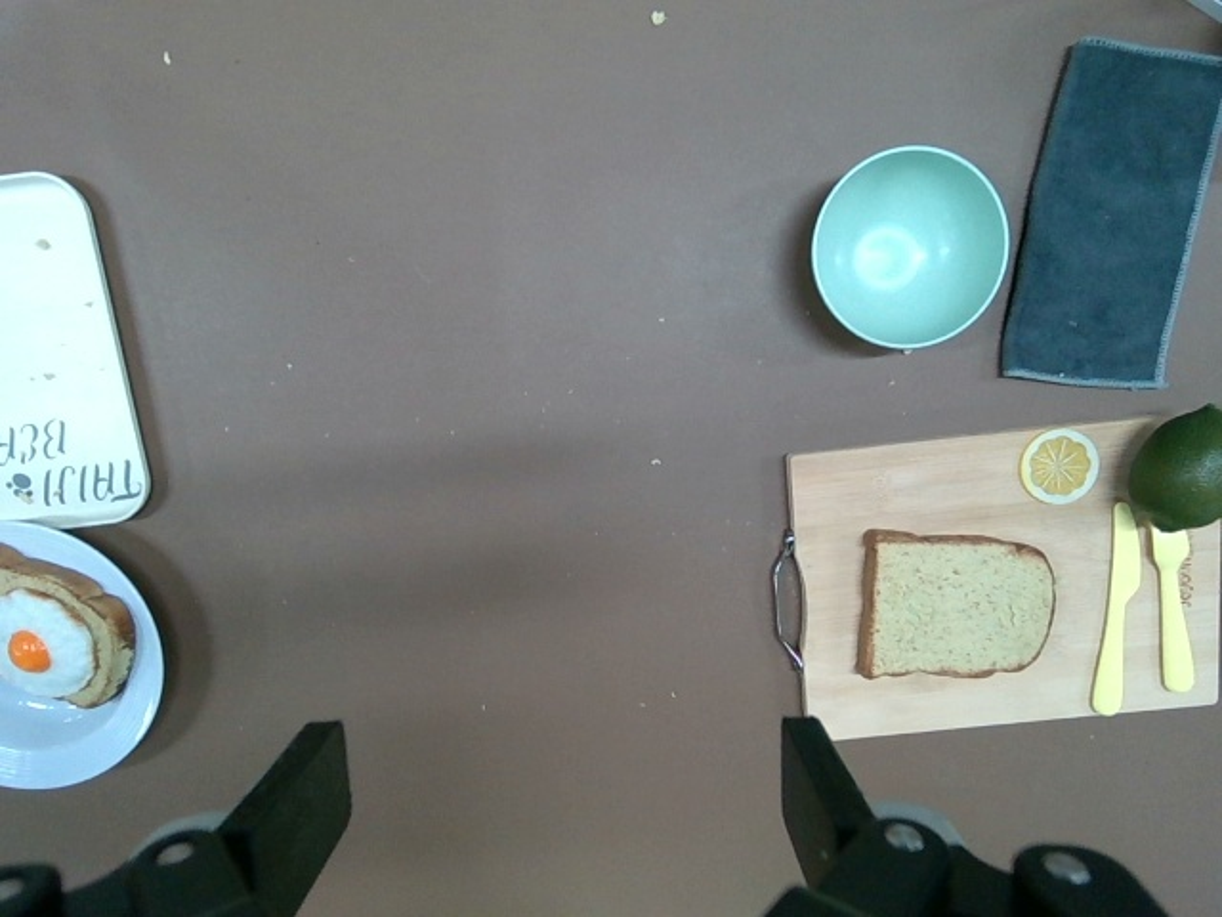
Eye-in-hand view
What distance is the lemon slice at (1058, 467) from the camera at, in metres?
Its depth is about 0.56 metres.
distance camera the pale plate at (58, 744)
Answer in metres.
Around 0.59 metres.
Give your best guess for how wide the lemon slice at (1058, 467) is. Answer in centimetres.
roughly 6 centimetres
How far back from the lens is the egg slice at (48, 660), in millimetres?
I'd say 556 millimetres.
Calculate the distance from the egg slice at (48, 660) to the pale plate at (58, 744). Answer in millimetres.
About 88 millimetres, straight-line.
